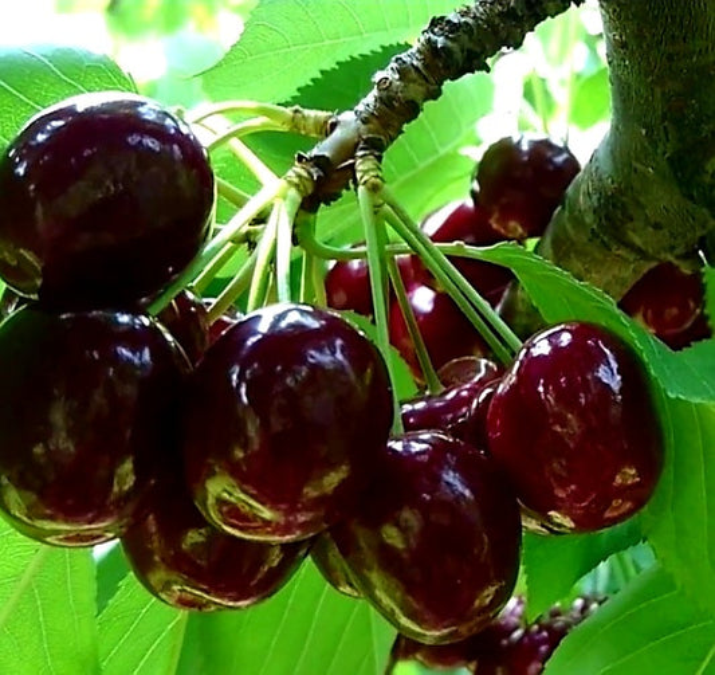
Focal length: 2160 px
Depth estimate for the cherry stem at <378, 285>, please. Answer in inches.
That's 9.3 inches.

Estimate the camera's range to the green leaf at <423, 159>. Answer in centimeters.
Depth: 33.0 centimeters.

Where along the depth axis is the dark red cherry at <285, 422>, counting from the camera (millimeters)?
Roughly 211 millimeters from the viewpoint.

